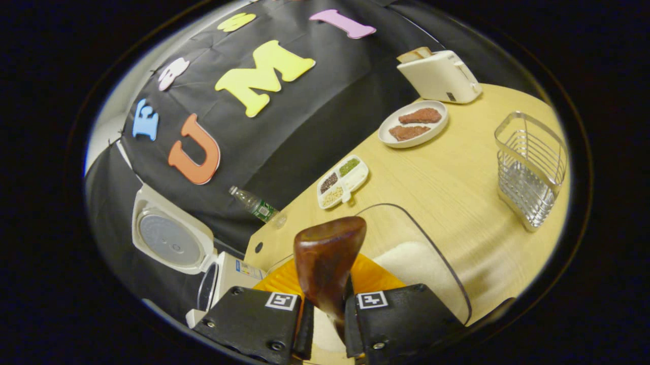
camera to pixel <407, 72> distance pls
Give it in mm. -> around 328 millimeters
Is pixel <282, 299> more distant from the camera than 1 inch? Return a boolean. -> true
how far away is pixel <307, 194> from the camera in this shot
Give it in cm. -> around 57.7 centimeters
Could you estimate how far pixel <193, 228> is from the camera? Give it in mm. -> around 254 millimeters
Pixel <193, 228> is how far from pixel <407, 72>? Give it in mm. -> around 731 millimeters
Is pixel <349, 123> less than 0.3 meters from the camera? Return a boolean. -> false
